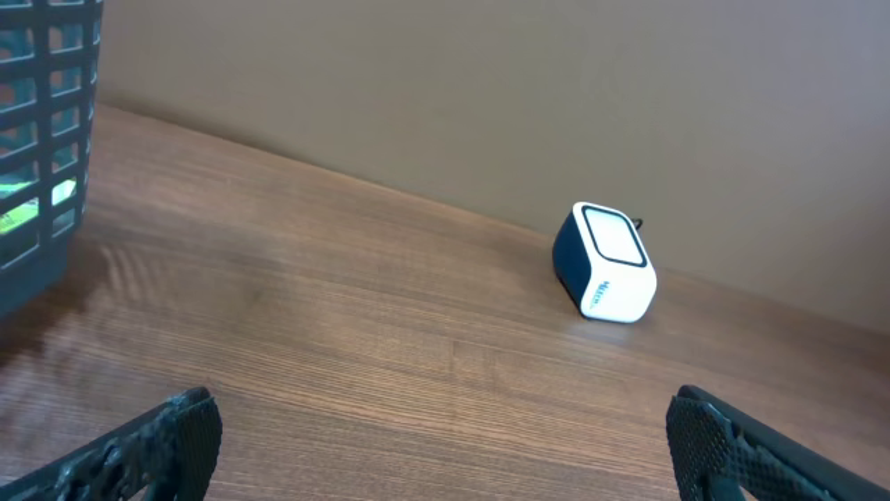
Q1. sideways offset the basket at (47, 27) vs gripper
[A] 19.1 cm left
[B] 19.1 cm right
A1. A

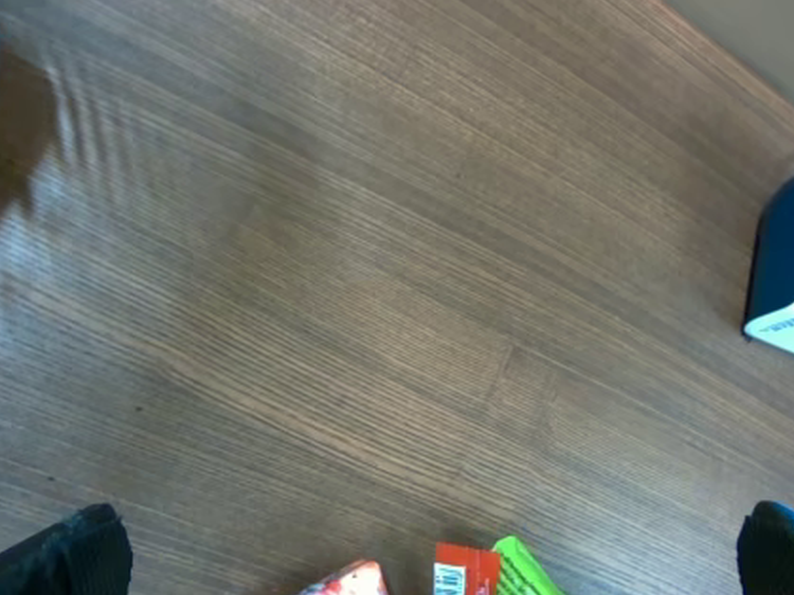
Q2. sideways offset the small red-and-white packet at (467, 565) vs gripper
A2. 1.4 cm right.

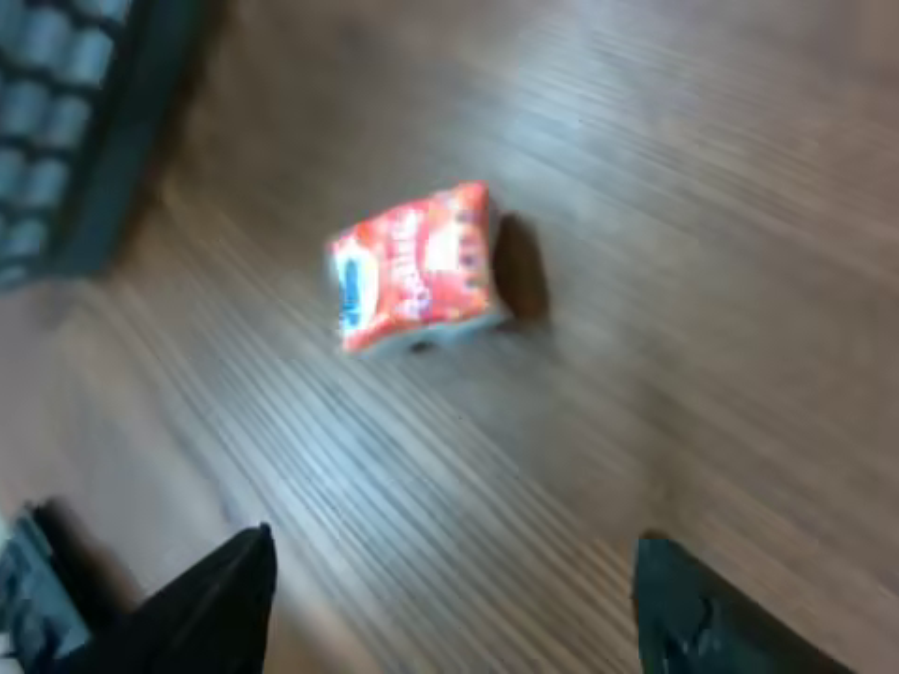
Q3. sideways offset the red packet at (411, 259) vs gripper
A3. 1.6 cm left.

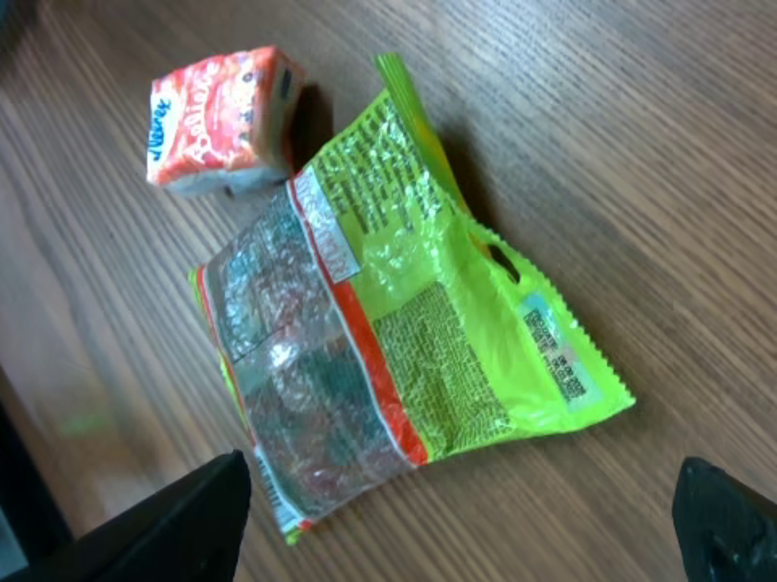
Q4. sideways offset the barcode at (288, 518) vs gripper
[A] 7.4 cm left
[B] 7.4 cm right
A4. A

